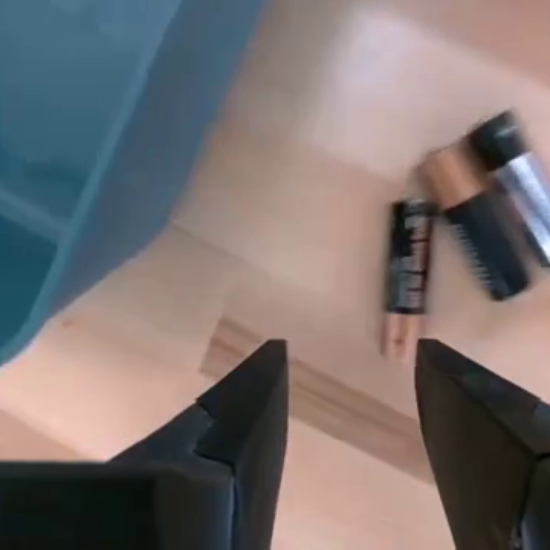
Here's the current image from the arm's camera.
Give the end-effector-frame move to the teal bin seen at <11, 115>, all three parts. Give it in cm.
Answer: left: 10.5; up: 4.9; forward: 7.4
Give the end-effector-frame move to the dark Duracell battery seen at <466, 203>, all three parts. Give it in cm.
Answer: right: 3.8; up: 2.6; forward: 4.6
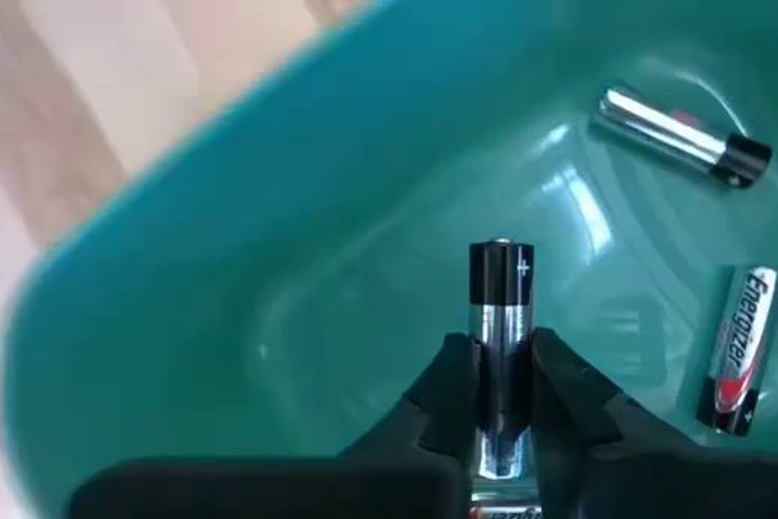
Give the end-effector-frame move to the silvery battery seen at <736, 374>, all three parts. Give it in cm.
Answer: right: 7.8; down: 2.2; forward: 2.8
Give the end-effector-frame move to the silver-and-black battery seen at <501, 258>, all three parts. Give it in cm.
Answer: right: 0.3; up: 2.4; back: 0.1
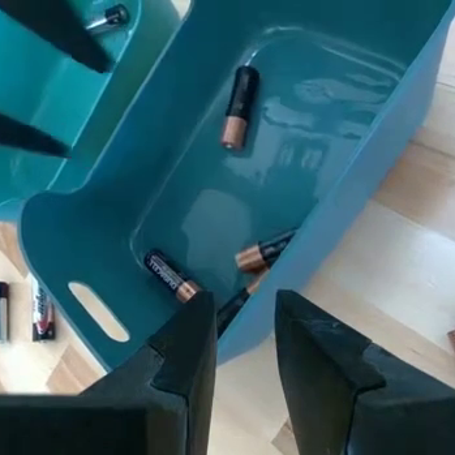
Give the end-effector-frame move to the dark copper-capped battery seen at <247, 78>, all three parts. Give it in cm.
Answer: right: 1.7; up: 5.6; forward: 17.3
